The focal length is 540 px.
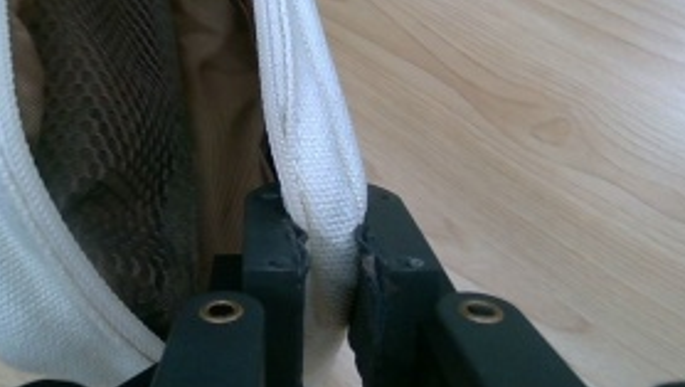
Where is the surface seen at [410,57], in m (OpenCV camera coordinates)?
(0.027, -0.056, 0.227)

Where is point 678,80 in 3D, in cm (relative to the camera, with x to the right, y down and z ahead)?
(12.8, -4.4, 22.3)

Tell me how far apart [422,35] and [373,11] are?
0.082 ft

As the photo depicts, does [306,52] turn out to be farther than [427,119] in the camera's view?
No

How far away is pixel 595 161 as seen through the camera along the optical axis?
0.206 meters

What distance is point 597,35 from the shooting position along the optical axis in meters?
0.233

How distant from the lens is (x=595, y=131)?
0.695ft

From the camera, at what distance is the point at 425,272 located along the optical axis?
7.8 centimetres

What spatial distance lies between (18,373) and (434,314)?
157 mm

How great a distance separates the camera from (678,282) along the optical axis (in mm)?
186

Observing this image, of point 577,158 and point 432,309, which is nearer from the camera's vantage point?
point 432,309

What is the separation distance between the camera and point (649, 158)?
0.207m

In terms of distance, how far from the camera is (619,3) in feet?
0.790

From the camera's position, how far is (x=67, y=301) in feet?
0.261

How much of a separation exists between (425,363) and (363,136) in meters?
0.139

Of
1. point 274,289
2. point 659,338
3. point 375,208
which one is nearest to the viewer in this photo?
point 274,289

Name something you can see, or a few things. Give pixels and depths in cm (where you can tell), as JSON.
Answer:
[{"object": "pouch", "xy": [306, 119], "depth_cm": 9.1}, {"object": "dark mesh pocket", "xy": [109, 109]}]

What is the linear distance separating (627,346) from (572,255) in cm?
3.2
